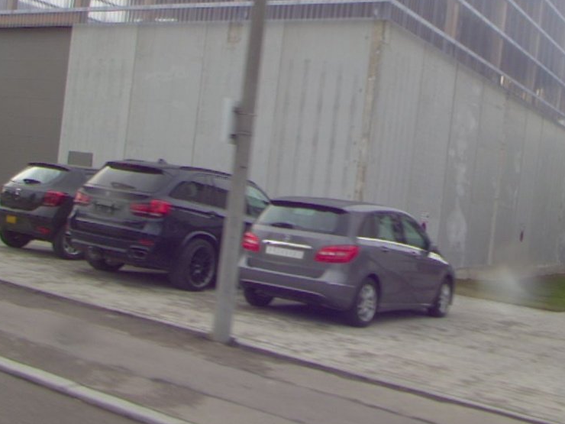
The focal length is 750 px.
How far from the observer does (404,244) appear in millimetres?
10476

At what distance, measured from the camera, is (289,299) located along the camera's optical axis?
9.50 m

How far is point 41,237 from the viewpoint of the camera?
12.2 meters

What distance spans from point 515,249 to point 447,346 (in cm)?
2083

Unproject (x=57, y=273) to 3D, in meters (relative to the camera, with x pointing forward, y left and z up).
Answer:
(10.67, 3.07, -0.81)

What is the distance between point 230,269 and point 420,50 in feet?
45.5

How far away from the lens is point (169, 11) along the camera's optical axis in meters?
21.5

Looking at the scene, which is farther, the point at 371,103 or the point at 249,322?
the point at 371,103

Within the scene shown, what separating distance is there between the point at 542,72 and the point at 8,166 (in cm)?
1976

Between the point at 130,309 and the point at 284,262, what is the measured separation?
6.72 feet

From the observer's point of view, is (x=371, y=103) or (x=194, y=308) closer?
(x=194, y=308)

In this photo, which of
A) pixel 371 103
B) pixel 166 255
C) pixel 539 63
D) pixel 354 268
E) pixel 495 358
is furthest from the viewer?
pixel 539 63

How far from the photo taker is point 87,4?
2403 cm

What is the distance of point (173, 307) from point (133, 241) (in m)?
1.65

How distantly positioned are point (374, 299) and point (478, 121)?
610 inches

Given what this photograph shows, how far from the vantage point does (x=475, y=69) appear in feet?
74.0

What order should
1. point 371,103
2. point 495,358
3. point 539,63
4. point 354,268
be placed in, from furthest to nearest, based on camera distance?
point 539,63, point 371,103, point 354,268, point 495,358

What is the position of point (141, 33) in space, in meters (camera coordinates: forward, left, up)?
(22.40, 4.09, 5.04)

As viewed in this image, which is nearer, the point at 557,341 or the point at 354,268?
the point at 354,268

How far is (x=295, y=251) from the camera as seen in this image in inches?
365

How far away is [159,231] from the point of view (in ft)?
33.8

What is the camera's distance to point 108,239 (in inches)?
411

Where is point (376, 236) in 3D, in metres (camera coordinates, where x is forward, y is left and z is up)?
(9.77, -1.24, -0.31)
